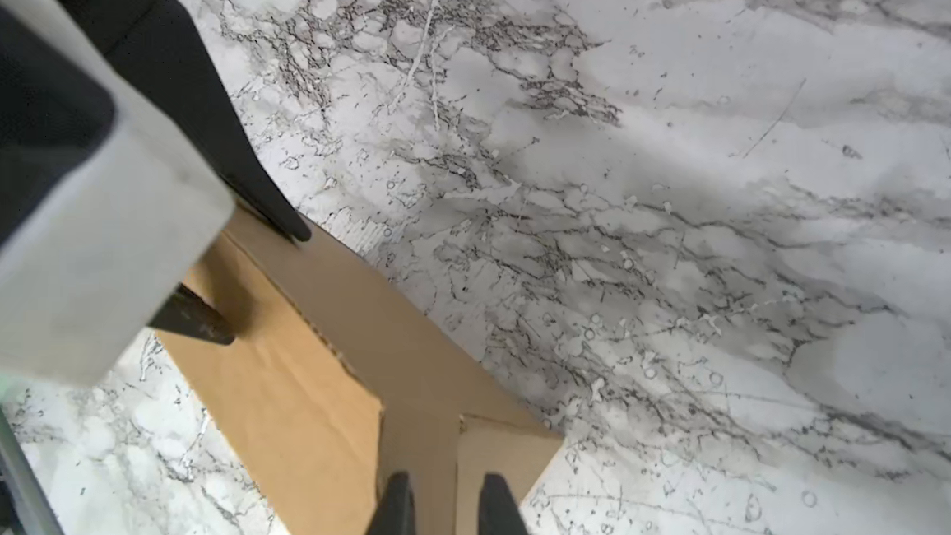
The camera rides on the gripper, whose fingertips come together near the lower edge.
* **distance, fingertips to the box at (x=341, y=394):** 0.052 meters
